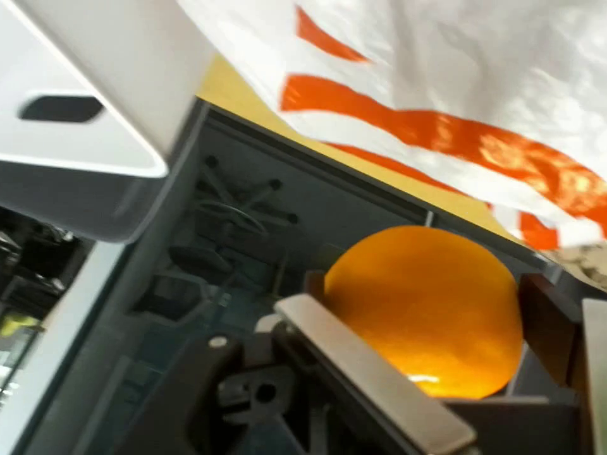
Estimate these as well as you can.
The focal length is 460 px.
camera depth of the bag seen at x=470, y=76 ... 18 cm.
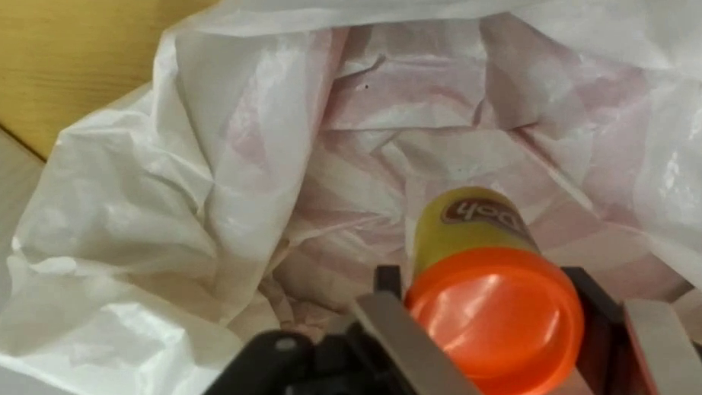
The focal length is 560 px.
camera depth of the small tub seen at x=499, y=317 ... 14 cm.
